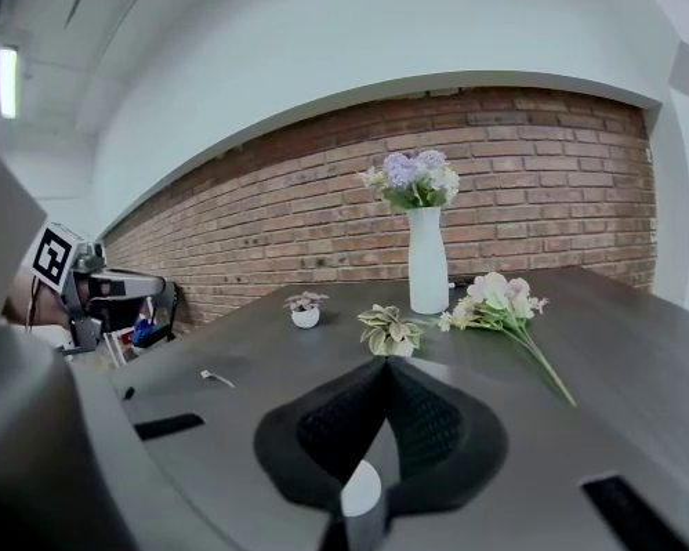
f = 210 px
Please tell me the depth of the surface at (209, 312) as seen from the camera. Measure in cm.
126.4 centimeters
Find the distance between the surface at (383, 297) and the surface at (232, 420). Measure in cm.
45.7 centimeters
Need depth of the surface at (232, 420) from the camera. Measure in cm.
23.4 centimeters
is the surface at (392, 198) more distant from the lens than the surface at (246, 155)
no
